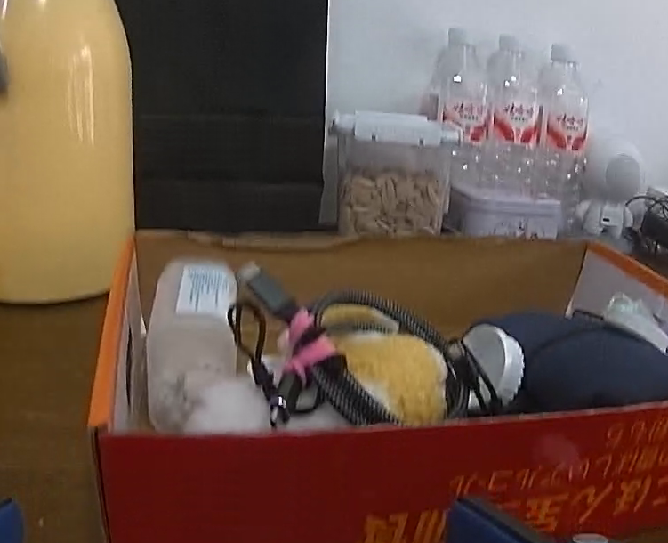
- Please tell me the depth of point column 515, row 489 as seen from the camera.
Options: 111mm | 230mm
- 230mm
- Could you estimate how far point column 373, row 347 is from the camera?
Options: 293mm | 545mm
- 293mm
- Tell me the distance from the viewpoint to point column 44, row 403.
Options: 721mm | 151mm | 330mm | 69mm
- 330mm
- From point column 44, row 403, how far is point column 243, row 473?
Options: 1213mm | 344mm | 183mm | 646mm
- 183mm
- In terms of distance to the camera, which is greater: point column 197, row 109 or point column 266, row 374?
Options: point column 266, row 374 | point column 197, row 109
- point column 197, row 109
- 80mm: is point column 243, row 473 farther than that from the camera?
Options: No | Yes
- Yes
